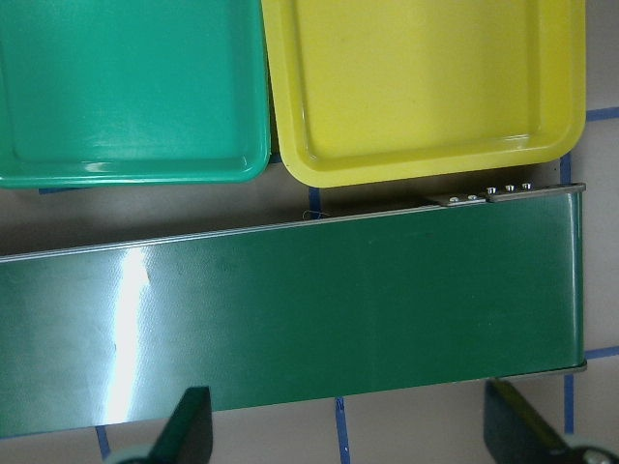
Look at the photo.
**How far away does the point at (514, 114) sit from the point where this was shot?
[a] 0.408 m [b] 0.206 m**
[a]

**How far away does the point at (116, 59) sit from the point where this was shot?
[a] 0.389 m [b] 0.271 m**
[a]

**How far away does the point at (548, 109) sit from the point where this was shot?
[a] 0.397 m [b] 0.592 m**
[a]

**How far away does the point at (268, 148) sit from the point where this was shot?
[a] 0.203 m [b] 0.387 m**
[b]

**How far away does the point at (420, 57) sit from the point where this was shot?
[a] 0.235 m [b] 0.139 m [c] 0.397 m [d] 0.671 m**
[c]

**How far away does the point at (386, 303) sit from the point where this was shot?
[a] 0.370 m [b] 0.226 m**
[a]

